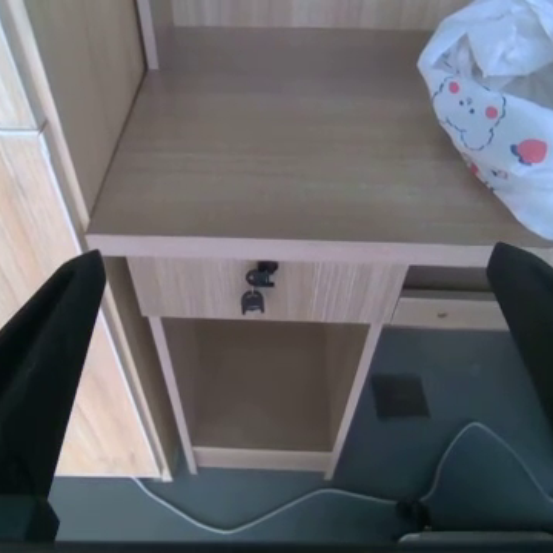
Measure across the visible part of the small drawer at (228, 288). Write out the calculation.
Real size ≈ 28.9 cm
Opposite edges: (136, 286), (399, 294)
Size in the image = √((399 − 136)² + (294 − 286)²) = 263 px
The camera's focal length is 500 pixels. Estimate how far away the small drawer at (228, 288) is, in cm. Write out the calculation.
Depth = focal length × real size / size in the image = 500 × 28.9 / 263 = 54.9 cm
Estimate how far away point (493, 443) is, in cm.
105.6
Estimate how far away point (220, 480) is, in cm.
102.3
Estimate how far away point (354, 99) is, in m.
0.636
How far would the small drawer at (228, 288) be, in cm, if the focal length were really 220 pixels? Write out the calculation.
Depth = focal length × real size / size in the image = 220 × 28.9 / 263 = 24.2 cm
